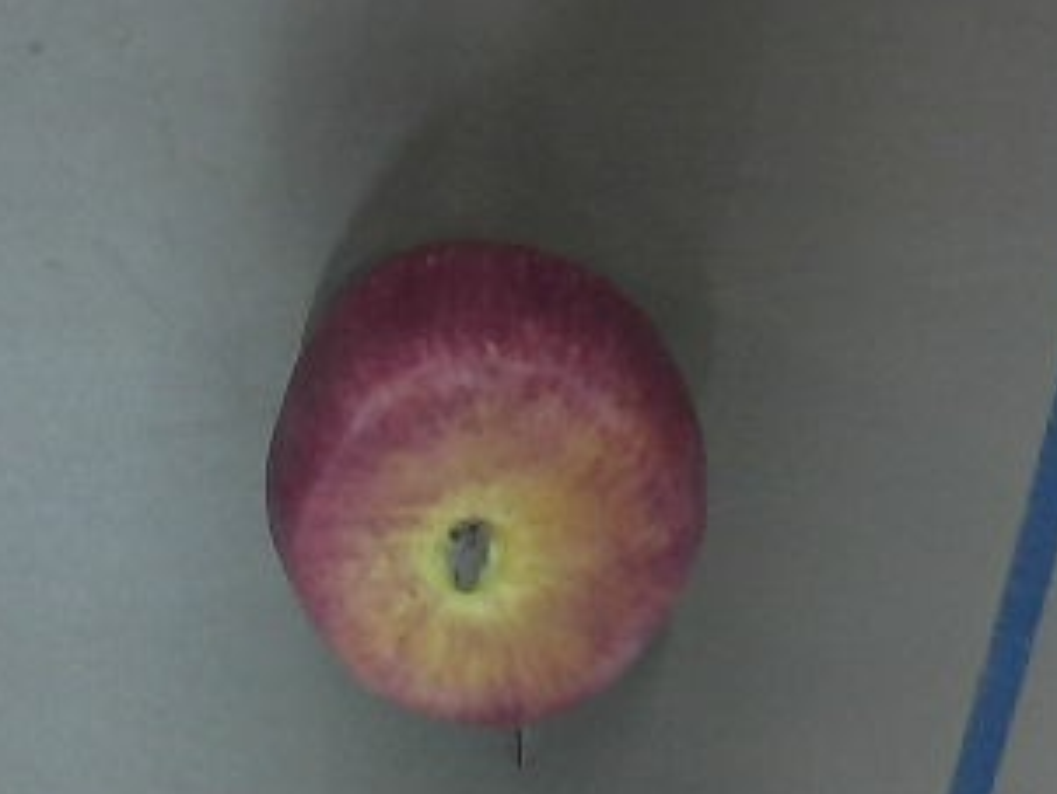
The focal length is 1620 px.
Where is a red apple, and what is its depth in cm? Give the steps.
Position in the image: (488, 438)
Edges: (413, 705), (561, 260)
Apparent span = √((561 - 413)² + (705 - 260)²) = 469 px
True span ≈ 7.7 cm
Depth = focal length · true span / apparent span = 1620 · 7.7 / 469 = 26.6 cm
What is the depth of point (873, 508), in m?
0.29
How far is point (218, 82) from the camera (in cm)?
24.6
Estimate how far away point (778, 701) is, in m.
0.30
